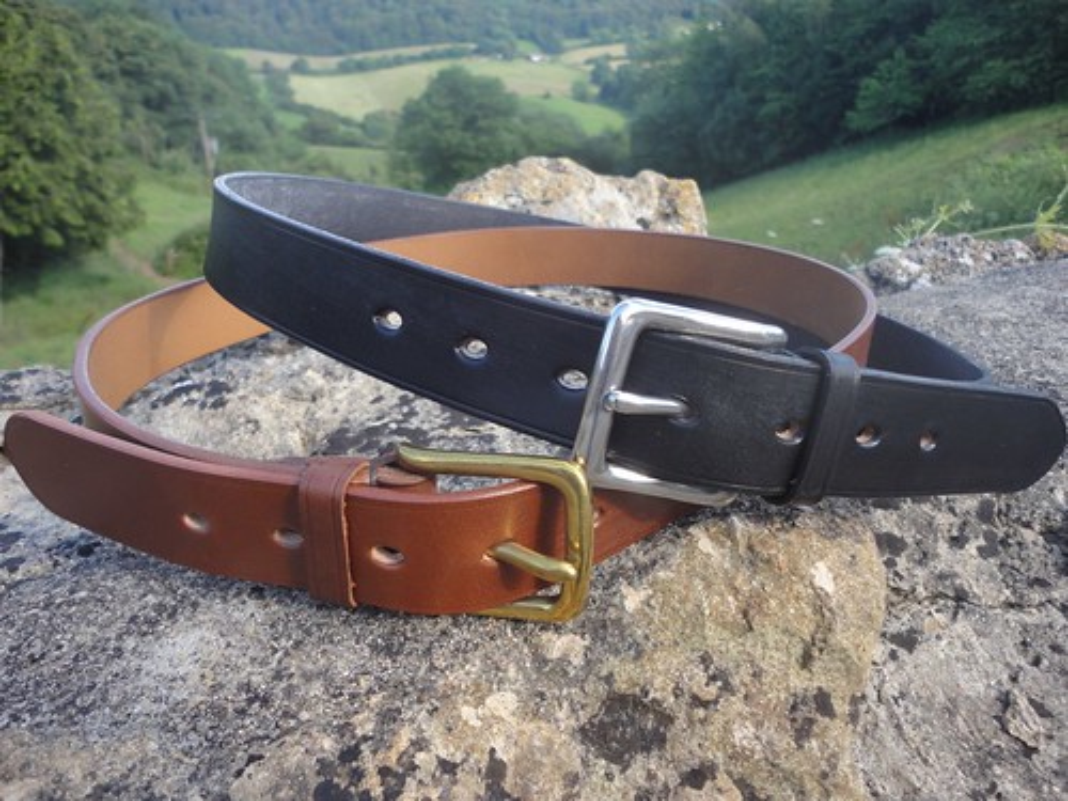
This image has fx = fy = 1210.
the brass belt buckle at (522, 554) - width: 4.7 cm
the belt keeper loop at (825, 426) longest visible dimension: 4.4 cm
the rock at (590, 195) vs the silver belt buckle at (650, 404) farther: The rock
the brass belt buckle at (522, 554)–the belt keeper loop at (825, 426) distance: 9.3 cm
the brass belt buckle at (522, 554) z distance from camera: 33.8 cm
